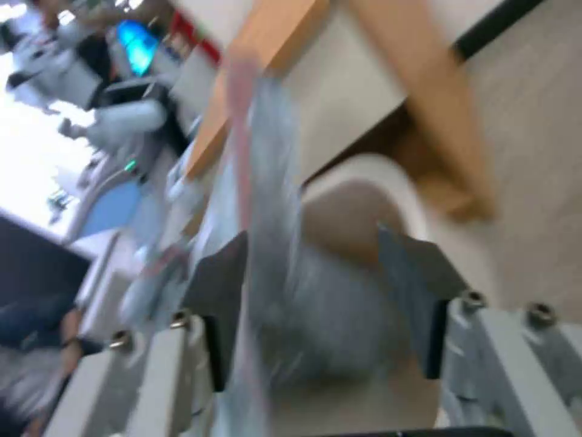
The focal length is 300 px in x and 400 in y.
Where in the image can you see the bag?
(273, 200)

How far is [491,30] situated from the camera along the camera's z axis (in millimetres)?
678

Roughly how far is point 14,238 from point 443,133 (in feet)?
20.226

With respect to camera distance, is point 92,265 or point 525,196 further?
point 92,265

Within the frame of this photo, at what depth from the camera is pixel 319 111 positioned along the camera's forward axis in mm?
451

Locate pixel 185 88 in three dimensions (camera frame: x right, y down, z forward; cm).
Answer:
(-40.7, -38.1, 113.9)

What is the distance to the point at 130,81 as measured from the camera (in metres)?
1.834

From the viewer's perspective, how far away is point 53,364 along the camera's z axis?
141.7 cm

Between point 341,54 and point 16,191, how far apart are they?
236.92 inches

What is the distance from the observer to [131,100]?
5.950ft

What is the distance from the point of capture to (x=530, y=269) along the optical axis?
0.475 meters

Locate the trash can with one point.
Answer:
(418, 207)

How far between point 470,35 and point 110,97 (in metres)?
1.884

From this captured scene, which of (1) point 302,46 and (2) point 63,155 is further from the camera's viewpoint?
(2) point 63,155

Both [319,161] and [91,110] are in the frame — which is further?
[91,110]

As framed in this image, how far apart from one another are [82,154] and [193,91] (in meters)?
4.811

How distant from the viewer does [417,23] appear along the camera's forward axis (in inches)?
19.84

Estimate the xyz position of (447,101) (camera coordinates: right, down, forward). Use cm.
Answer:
(26.0, -15.0, 49.2)

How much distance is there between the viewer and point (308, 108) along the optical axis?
1.467 ft
